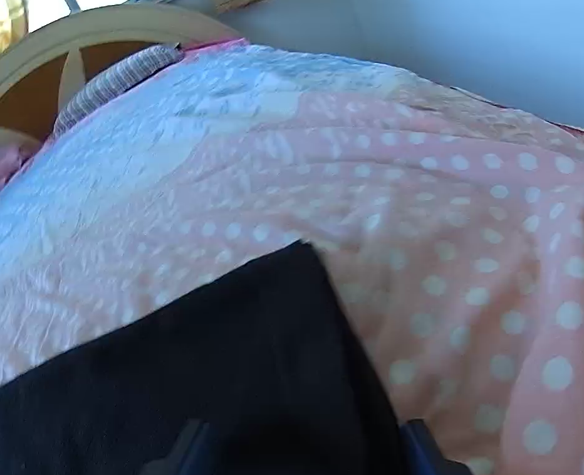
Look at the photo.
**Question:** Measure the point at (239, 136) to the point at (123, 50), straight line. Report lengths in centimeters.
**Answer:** 154.6 cm

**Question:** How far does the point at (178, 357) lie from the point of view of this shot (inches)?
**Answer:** 5.6 in

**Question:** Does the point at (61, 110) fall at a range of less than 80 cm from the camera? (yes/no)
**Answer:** No

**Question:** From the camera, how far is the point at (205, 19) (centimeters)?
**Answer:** 155.8 cm

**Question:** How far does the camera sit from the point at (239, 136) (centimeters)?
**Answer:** 37.6 cm

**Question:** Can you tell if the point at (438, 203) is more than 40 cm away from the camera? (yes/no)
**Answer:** No

